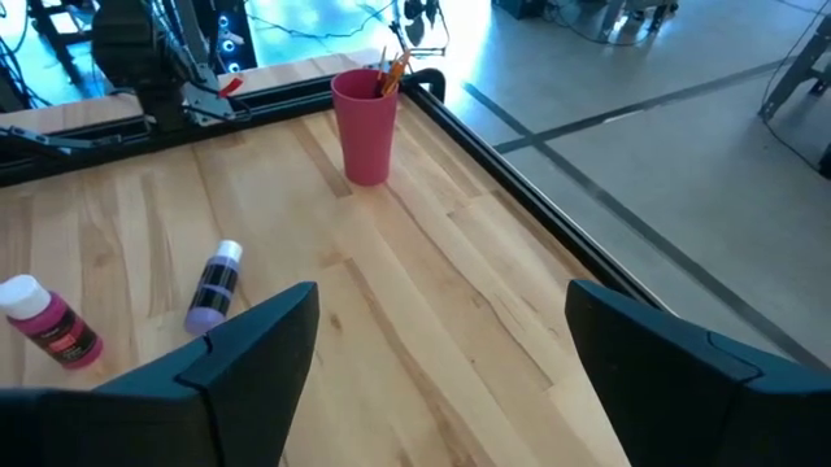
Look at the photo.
If the pink cup and the pink bottle at [35, 309] swapped places, would the pink cup end up farther left in the picture?
Answer: yes
To touch the pink cup, would the camera have to travel farther than the pink bottle at [35, 309] is from it?
Answer: yes
A puck slides from the pink bottle at [35, 309] horizontally toward the right border of the image. Will it go over the image's central vertical line?
Answer: yes
If the gripper swept sideways toward the pink cup, which of its sides, left or right, would the gripper reach first, as seen from the camera?
Answer: right
